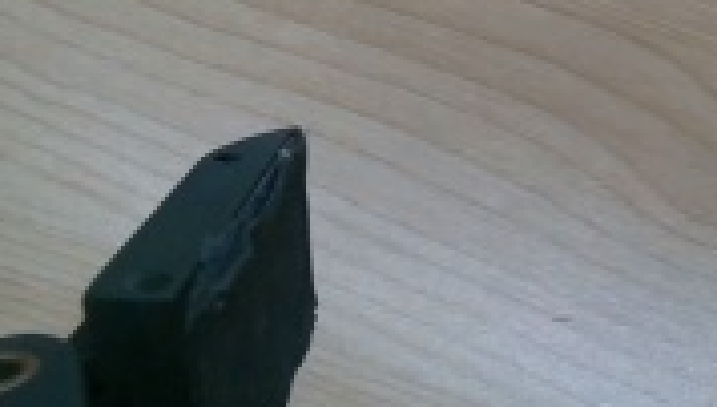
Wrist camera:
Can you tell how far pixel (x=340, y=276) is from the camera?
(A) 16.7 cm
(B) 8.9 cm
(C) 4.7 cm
A

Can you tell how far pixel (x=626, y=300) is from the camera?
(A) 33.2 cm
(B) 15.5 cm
B

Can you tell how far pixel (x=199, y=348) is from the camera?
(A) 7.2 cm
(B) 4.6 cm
A

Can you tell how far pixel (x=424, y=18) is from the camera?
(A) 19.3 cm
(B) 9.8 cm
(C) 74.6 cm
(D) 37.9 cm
A

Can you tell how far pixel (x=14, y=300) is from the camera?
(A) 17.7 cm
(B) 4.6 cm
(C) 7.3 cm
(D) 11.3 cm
A

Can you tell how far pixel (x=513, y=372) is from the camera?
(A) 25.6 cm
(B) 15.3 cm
B

